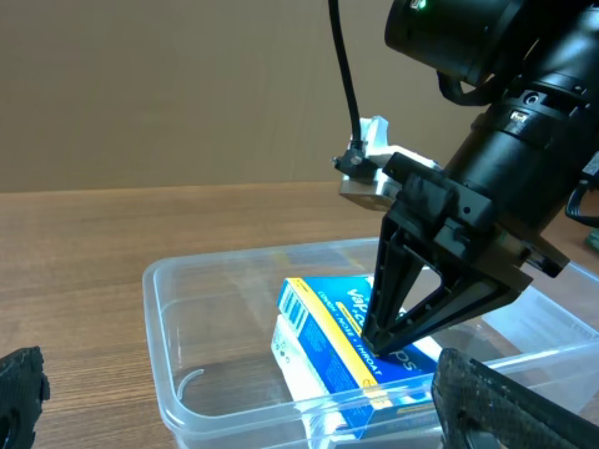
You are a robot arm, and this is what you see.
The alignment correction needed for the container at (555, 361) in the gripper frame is 18.3cm to the right and 10.2cm down.
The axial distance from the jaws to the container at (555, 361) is 10.5cm.
